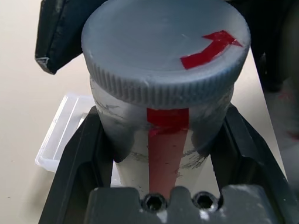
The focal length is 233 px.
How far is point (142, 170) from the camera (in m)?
0.098
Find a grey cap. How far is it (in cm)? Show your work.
Pixel: (159, 41)
Edge pixels: (82, 47), (248, 47)
Span in pixels = 248 - 82 = 166 px
True span: about 5.0 cm
Distance from the camera = focal length * true span / span in pixels = 233 * 5.0 / 166 = 7.0 cm
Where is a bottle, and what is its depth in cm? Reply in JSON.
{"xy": [165, 142], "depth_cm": 8.0}
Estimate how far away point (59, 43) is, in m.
0.082
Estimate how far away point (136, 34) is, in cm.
7.3
